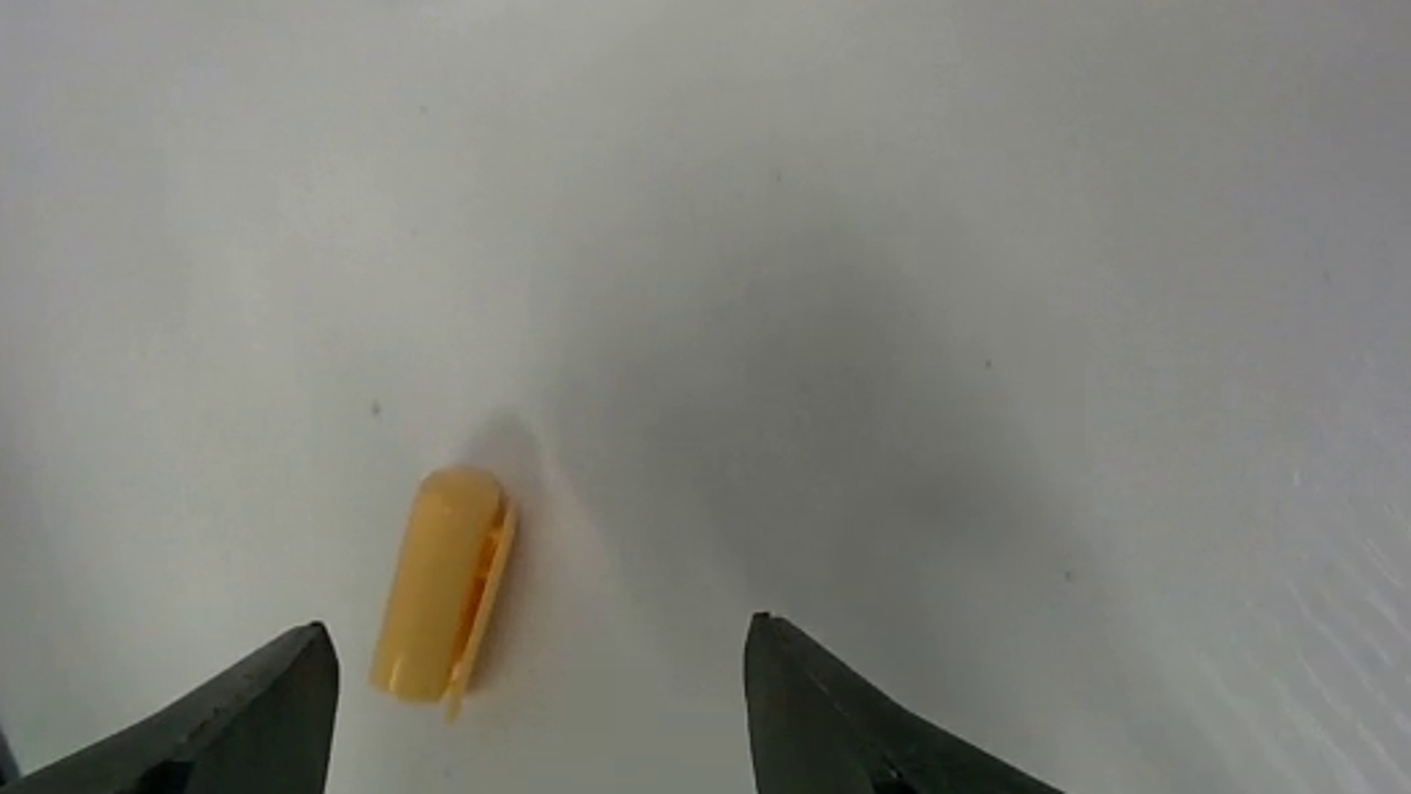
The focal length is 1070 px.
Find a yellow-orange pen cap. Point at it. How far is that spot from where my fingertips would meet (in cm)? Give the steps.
Where the fingertips would meet: pixel (539, 642), depth: about 14.9 cm
Yellow-orange pen cap: pixel (459, 535), depth: about 18.6 cm
Forward = object depth - fingertip depth = 18.6 - 14.9 = 3.7 cm
Right of the fingertips: about -1.5 cm
Down from the fingertips: about -1.4 cm
Distance = sqrt(forward^2 + right^2 + down^2) = sqrt(3.7^2 + (-1.5)^2 + (-1.4)^2) = 4.2 cm
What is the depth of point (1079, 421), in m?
0.146
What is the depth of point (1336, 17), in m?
0.128
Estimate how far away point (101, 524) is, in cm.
26.7
